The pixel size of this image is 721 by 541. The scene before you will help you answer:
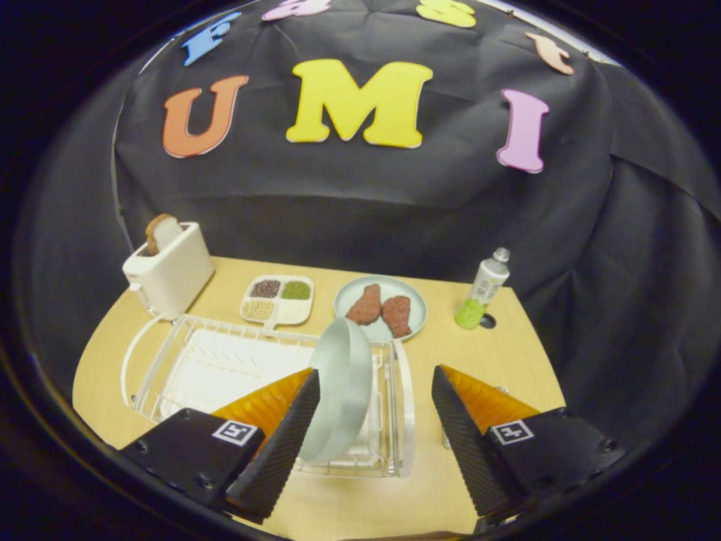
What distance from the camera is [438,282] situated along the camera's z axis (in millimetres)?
615

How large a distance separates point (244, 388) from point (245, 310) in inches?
7.92

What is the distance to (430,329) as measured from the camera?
1.562 feet

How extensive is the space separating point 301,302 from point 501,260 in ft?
1.37

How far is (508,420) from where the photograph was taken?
6.8cm

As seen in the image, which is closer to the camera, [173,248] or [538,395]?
[538,395]

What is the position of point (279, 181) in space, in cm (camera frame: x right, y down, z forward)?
(-21.6, -26.6, 56.7)

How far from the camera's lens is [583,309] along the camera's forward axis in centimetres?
56.4

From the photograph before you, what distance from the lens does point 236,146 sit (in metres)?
0.49

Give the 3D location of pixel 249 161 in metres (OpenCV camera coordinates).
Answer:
(-0.296, -0.327, 0.526)

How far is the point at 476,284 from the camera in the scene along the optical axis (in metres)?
0.43

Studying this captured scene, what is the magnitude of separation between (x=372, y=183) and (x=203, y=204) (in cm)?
50.6

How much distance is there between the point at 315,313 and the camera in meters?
0.50

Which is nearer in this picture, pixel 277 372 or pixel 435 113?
pixel 277 372

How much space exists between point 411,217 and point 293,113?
1.457ft

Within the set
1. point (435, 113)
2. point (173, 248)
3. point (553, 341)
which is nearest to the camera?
point (173, 248)

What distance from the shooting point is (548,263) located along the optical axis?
64.8 centimetres

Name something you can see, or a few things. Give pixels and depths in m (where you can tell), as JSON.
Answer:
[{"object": "white wire dish rack", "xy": [191, 368]}, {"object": "white divided tray", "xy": [277, 300], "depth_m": 0.511}, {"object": "white toaster", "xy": [170, 272]}, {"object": "plate", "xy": [342, 391]}]
